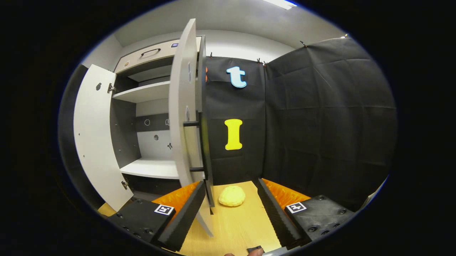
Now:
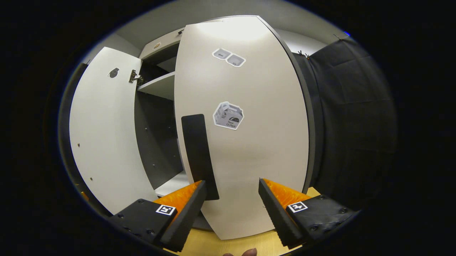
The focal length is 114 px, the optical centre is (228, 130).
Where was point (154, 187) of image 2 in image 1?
[119, 167]
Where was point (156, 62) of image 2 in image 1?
[127, 75]
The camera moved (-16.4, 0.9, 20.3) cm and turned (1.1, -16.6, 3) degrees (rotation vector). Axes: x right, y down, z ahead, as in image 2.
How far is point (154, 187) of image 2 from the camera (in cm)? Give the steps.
In image 1: (119, 167)
Lens distortion: too large to triangulate
Depth ≈ 32.1 cm
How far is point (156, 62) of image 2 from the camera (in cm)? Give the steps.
In image 1: (127, 75)
Lens distortion: too large to triangulate
Depth ≈ 34.4 cm
